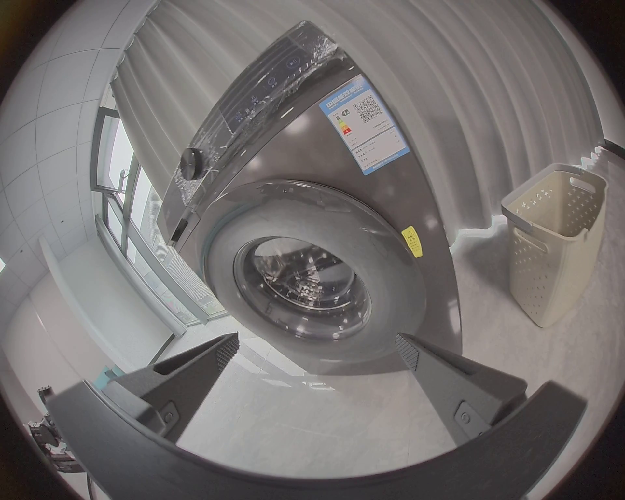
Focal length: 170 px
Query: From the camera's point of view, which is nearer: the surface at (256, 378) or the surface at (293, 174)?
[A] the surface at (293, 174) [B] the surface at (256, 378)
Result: A
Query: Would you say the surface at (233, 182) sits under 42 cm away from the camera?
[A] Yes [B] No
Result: A
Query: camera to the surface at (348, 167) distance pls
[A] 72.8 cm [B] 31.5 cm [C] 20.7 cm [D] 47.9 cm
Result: C
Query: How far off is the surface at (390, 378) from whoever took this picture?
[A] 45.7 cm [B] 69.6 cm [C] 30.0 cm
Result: A
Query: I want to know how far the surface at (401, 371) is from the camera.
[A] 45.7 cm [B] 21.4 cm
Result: A
